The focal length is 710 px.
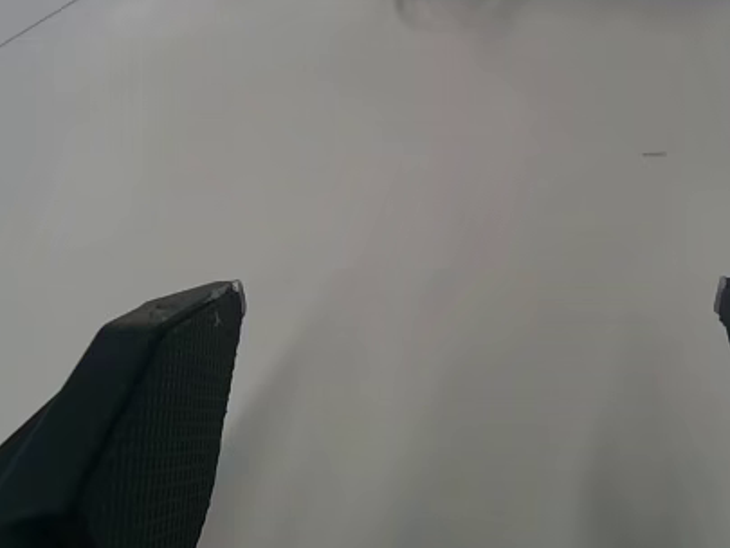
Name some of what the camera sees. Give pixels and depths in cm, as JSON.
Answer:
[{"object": "pale counter", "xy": [440, 402], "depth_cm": 15.6}]

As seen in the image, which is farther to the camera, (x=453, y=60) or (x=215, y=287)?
(x=453, y=60)

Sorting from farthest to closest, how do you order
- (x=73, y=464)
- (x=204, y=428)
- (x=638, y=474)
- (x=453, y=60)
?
(x=453, y=60) > (x=638, y=474) > (x=204, y=428) > (x=73, y=464)

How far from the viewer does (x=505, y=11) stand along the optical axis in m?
0.257

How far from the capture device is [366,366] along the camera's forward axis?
16.3cm

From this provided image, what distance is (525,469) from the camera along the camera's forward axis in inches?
5.64

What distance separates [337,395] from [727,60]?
0.179 m

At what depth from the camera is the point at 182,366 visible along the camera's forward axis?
8.2 centimetres

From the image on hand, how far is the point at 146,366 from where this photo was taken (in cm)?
7.3

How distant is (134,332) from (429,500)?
0.274ft

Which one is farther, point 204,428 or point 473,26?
point 473,26

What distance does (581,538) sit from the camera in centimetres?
13.3

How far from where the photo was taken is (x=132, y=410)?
2.70 inches

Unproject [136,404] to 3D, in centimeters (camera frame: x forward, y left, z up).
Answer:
(6.9, 2.1, -1.2)

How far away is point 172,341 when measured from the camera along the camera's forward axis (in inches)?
3.13

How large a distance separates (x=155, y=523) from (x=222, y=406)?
0.083 feet

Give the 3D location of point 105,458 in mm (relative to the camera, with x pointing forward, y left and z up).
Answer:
(64, 22, -16)

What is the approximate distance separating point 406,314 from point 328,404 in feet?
0.096
